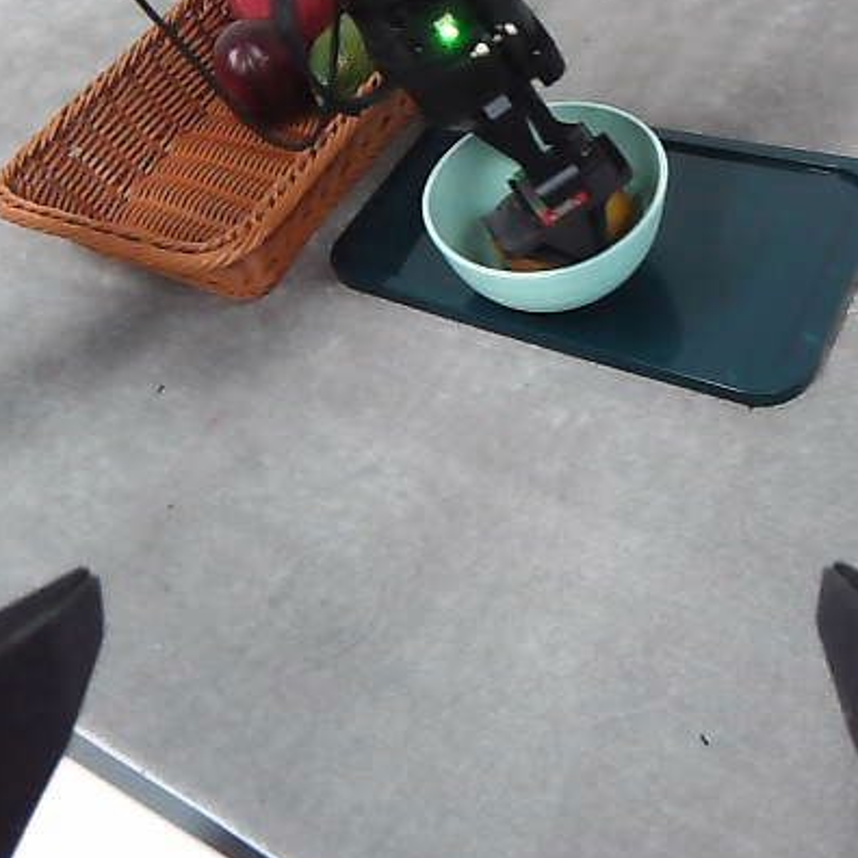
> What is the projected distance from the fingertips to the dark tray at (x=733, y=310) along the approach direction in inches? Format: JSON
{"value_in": 13.4}
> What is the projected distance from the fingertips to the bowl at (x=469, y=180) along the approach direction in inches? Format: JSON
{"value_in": 15.5}
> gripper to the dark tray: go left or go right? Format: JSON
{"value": "right"}
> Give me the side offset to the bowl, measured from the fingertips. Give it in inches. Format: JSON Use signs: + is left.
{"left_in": -0.2}
